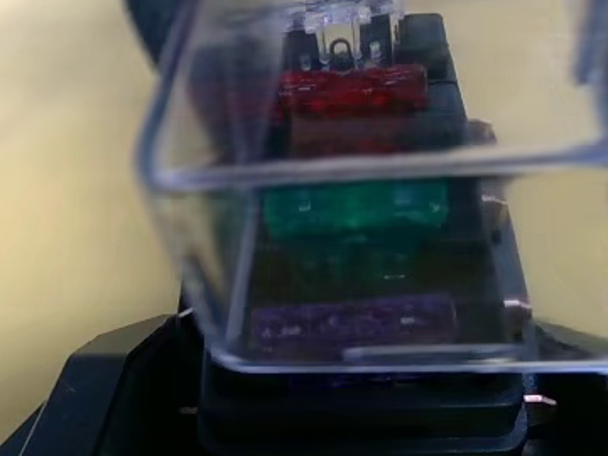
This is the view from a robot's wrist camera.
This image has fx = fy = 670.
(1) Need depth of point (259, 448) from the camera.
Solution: 6.9 cm
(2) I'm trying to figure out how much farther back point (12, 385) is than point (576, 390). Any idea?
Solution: 2.2 cm
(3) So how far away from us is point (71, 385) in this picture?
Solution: 6.8 cm
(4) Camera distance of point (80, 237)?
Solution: 11.7 cm
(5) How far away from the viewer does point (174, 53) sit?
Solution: 6.9 cm
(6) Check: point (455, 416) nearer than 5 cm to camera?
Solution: no
